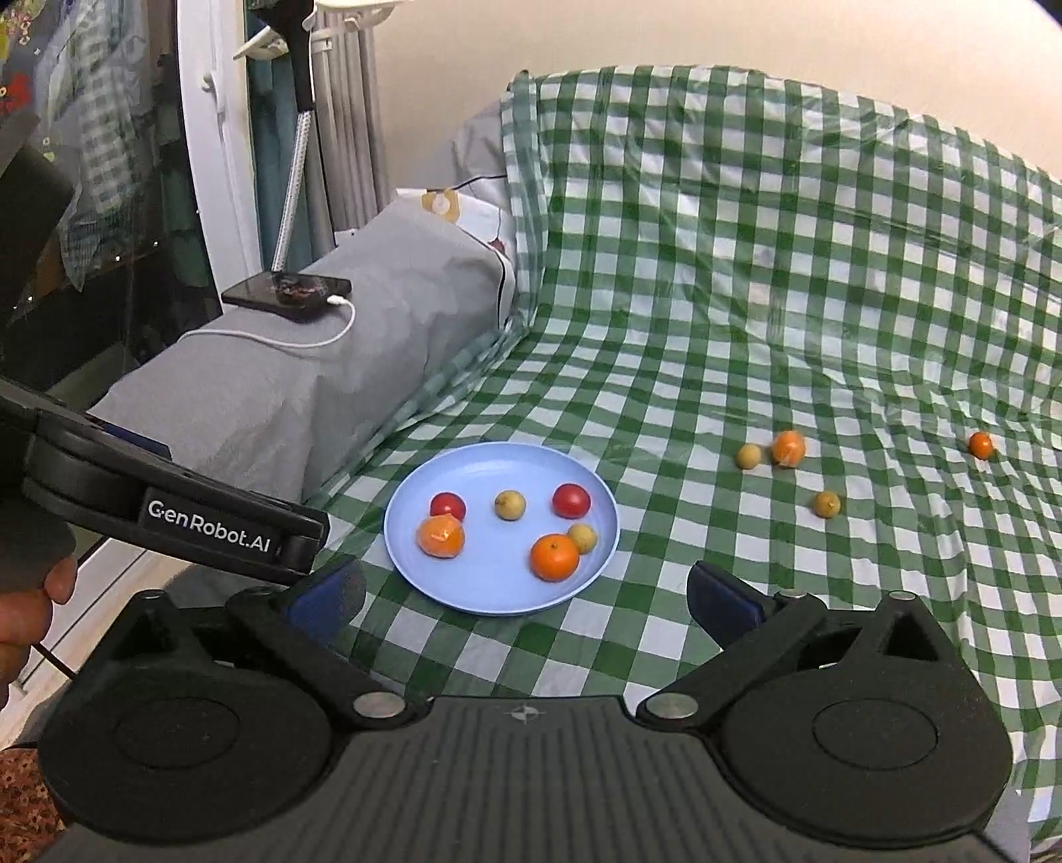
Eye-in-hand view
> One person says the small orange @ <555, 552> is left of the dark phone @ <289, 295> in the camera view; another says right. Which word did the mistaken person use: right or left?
Left.
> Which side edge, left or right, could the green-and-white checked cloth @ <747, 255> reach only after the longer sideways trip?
Left.
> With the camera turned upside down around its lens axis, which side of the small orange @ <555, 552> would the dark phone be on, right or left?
Right.
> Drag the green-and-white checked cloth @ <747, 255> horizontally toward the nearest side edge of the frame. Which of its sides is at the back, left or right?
Left.
